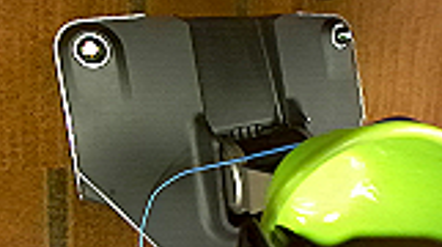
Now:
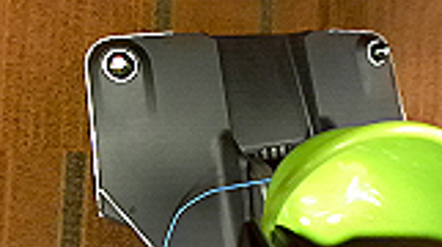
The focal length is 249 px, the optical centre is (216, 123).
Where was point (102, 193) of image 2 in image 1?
[82, 177]
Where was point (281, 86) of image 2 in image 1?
[251, 69]
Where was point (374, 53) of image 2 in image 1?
[338, 37]
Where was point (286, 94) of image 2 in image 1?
[256, 77]
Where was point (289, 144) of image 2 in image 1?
[259, 124]
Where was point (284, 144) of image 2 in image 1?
[253, 124]
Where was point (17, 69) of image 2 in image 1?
out of view
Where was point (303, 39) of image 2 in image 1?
[273, 23]
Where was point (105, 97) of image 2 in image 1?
[78, 84]
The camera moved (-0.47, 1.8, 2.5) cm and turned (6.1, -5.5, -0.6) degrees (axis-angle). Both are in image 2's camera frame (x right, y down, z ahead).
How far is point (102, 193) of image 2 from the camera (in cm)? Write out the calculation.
Match in image 1: (82, 177)
Lens distortion: small
Without the rotation = (82, 177) rotated by (-6.1, 5.5, 0.6) degrees = (107, 201)
Disparity in y = 201 - 193 = 8 px, too small to triangulate
Estimated depth ~ 38.1 cm
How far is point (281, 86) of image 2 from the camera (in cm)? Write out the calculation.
Match in image 1: (251, 69)
Lens distortion: small
Without the rotation = (251, 69) rotated by (-6.1, 5.5, 0.6) degrees = (275, 96)
Disparity in y = 96 - 86 = 10 px
Pixels from centre = 96 - 123 = -27 px
Depth = (focal length * move down - pixels from centre * move ahead) / disparity = (249 * 1.8 - (-27) * 2.5) / 10 = (448.2 - (-67.5)) / 10 = 515.7 / 10 = 51.6 cm
